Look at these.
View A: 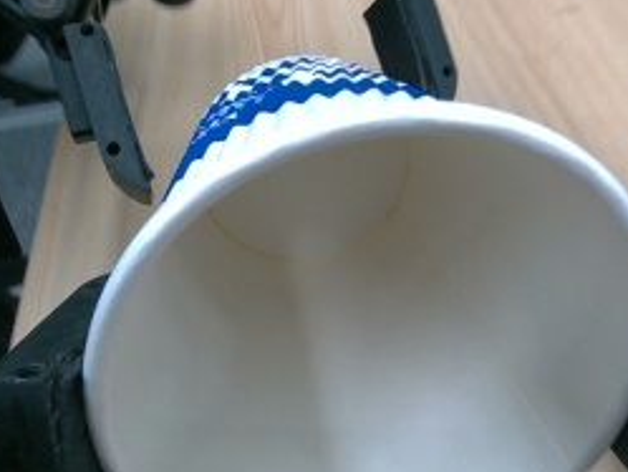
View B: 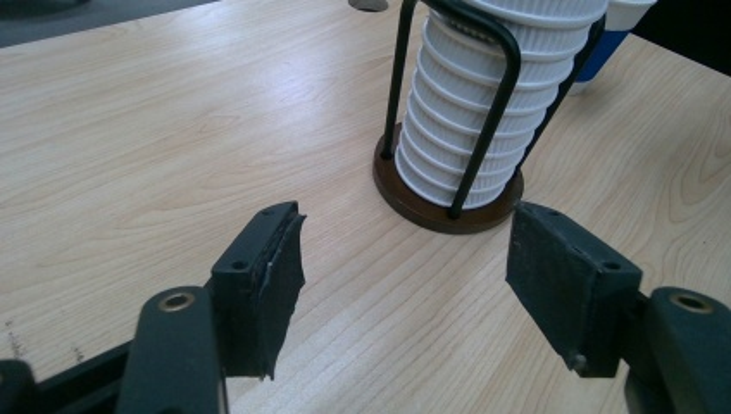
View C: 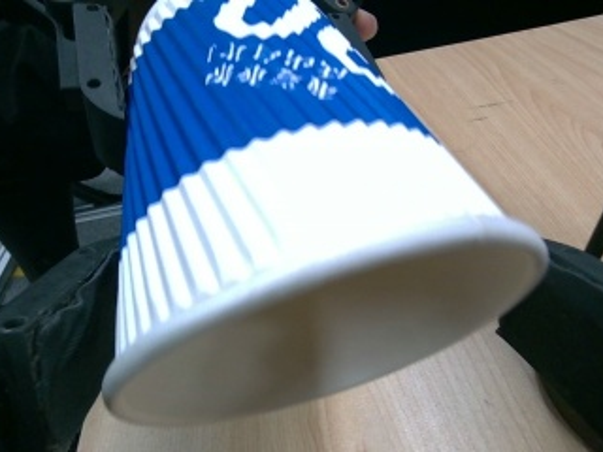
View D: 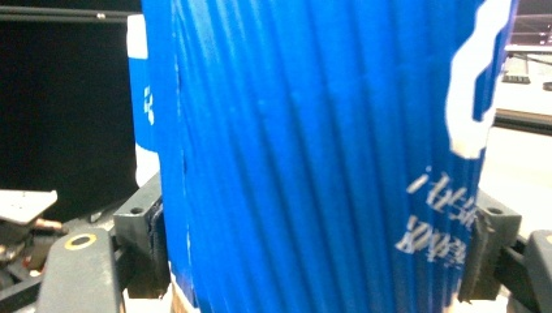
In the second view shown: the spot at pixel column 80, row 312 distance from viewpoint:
0.186 metres.
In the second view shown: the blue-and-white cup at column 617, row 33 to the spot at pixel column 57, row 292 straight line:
0.437 metres.
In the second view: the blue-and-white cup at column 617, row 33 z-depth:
0.315 metres.
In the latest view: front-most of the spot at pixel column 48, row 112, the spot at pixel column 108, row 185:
The spot at pixel column 48, row 112.
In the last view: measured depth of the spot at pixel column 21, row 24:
0.984 metres.
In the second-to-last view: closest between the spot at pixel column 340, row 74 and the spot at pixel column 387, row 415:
The spot at pixel column 340, row 74.
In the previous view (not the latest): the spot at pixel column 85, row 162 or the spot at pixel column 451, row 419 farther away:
The spot at pixel column 85, row 162.
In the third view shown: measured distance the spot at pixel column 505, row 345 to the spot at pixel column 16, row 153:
0.362 metres.
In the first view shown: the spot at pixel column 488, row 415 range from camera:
0.089 metres.
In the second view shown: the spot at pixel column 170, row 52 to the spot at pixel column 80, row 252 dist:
0.211 metres.
